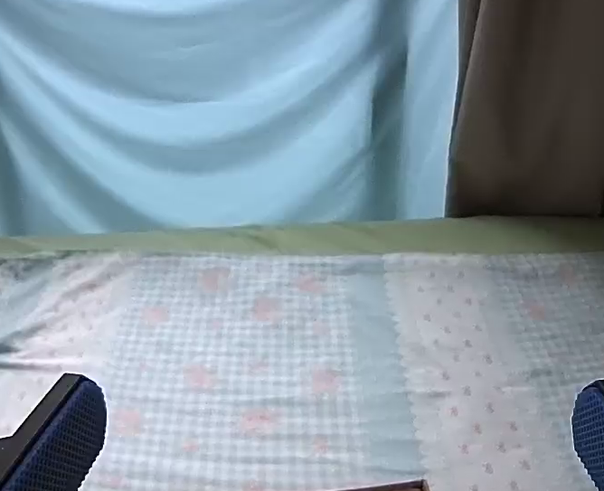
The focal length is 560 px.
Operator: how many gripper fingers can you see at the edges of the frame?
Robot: Two fingers.
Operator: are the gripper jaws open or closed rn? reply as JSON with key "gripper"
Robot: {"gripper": "open"}
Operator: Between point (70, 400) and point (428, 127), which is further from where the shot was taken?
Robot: point (428, 127)
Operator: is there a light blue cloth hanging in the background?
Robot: Yes, there is.
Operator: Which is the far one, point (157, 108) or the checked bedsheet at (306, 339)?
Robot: point (157, 108)
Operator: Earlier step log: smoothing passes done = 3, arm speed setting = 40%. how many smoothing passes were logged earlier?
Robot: 3 passes.
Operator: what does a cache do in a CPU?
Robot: It keeps recently used data close to the processor so it can be fetched faster than from main memory.
